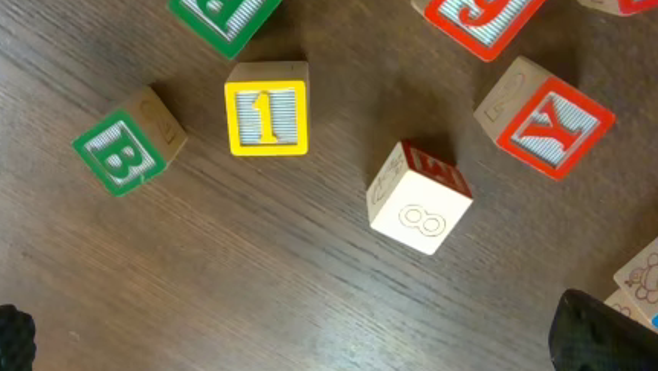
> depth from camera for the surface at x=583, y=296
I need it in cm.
9.0 cm or so.
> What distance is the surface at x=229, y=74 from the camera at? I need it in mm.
Maybe 208 mm.
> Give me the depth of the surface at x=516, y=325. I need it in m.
Estimated at 0.268 m.
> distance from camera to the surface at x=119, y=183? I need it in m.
The depth is 0.198 m.
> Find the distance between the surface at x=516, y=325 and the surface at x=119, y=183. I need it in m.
I get 0.208 m.
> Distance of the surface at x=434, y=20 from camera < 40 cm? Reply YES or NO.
YES
